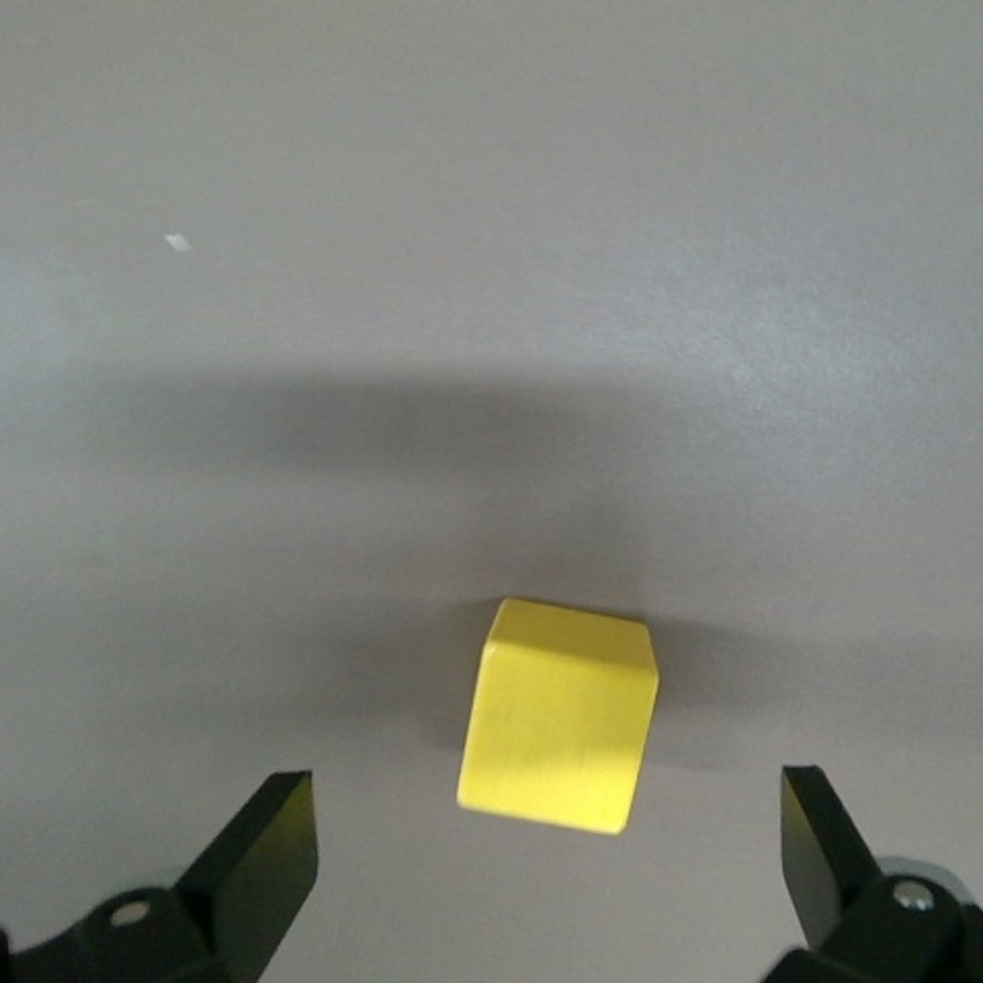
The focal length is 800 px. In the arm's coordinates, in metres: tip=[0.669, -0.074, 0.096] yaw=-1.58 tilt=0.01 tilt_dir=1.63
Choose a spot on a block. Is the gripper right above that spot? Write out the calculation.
Block: pixel (558, 715)
Going straight down, the gripper lands at: (562, 685)
Gap right in the picture: about -0.001 m
Gap up in the picture: about -0.009 m
Picture right, in the arm's axes = (cos(yaw), sin(yaw)) = (cos(-1.58), sin(-1.58)) = (-0.009, -1.000)
Picture up, in the arm's axes = (-sin(yaw), cos(yaw)) = (1.000, -0.009)
Move = gap right * picture right + gap up * picture up = -0.001 * (-0.009, -1.000) + (-0.009) * (1.000, -0.009) = (-0.009, 0.001) m
Target = tip + move = (0.669, -0.074) + (-0.009, 0.001) = (0.660, -0.073) m
Length of the move = sqrt((-0.009)^2 + 0.001^2) = 0.009 m
Lined up (within 0.02 m)? 0.009 < 0.02, so yes
